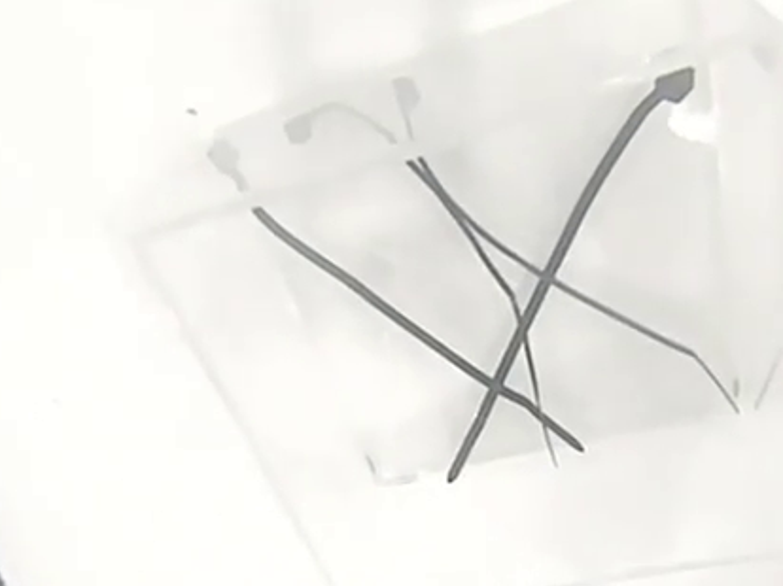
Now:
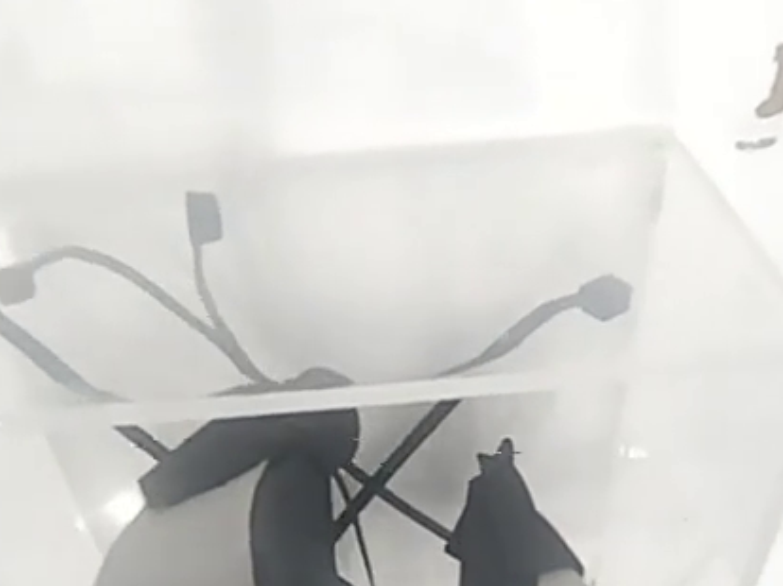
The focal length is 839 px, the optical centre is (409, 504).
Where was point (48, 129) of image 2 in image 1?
[283, 62]
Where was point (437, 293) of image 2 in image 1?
[554, 128]
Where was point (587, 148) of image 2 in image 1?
out of view
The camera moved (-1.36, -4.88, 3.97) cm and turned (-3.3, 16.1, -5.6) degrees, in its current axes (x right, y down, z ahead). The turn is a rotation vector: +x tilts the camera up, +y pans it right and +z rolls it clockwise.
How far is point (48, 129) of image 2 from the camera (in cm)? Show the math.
Match in image 1: (283, 62)
Lens distortion: small
Without the rotation = (283, 62) rotated by (3.3, -16.1, 5.6) degrees = (69, -65)
Disparity in y = -65 − 129 = -194 px
Pixels from centre = -65 − 504 = -569 px
Depth = (focal length × move down − pixels from centre × move ahead) ÷ disparity = (839 × (-4.88) − (-569) × 3.97) ÷ (-194) = (-4094.32 − (-2258.93)) ÷ (-194) = -1835.39 ÷ (-194) = 9.5 cm
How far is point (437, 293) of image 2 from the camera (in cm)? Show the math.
Match in image 1: (554, 128)
Lens distortion: small
Without the rotation = (554, 128) rotated by (3.3, -16.1, 5.6) degrees = (356, 79)
Disparity in y = 79 − 293 = -214 px
Pixels from centre = 79 − 504 = -425 px
Depth = (focal length × move down − pixels from centre × move ahead) ÷ disparity = (839 × (-4.88) − (-425) × 3.97) ÷ (-214) = (-4094.32 − (-1687.25)) ÷ (-214) = -2407.07 ÷ (-214) = 11.2 cm
